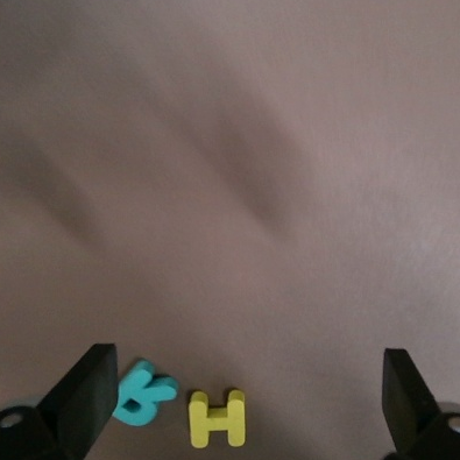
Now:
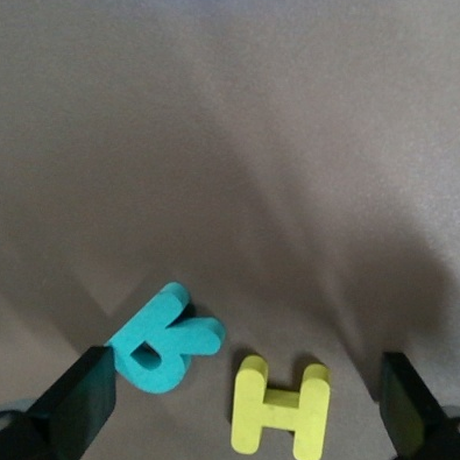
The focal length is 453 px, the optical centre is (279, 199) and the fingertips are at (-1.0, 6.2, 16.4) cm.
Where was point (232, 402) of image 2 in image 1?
[188, 421]
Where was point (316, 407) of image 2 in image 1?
[237, 414]
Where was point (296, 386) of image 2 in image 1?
[225, 404]
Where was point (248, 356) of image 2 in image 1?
[195, 392]
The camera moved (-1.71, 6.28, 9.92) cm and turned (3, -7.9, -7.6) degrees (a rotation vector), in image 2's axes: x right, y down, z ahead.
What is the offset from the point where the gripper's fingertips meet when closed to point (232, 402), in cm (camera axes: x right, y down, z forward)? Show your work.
Match in image 1: (188, 421)
Lens distortion: small
Corrected for the turn = (188, 421) rotated by (-3, 7.9, 7.6) degrees = (220, 436)
Shift in y = 436 - 402 = 34 px
Pixels from centre = 436 - 199 = 237 px
Depth = (focal length * move down - pixels from centre * move ahead) / shift = (453 * 6.28 - 237 * 9.92) / 34 = (2844.84 - 2351.04) / 34 = 493.8 / 34 = 14.5 cm
Right of the camera = (x - centre x) * depth / focal length = (232 - 279) * 14.5 / 453 = -1.5 cm
Down from the camera = (y - centre y) * depth / focal length = (402 - 199) * 14.5 / 453 = 6.5 cm
From the fingertips = (right, down, depth) - fingertips = (-1.5, 6.5, 14.5) - (-1.0, 6.2, 16.4) = (-0.5, 0.3, -1.9) cm
Would the fingertips close on that exact spot? yes
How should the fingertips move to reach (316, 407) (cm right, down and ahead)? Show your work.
Match in image 1: (237, 414)
Lens distortion: too large to triangulate
Estimated depth ~ 13.8 cm
Right of the camera = (x - centre x) * depth / focal length = (316 - 279) * 13.8 / 453 = 1.1 cm
Down from the camera = (y - centre y) * depth / focal length = (407 - 199) * 13.8 / 453 = 6.3 cm
From the fingertips = (right, down, depth) - fingertips = (1.1, 6.3, 13.8) - (-1.0, 6.2, 16.4) = (2.1, 0.1, -2.6) cm
Would the fingertips close on that exact spot? maybe
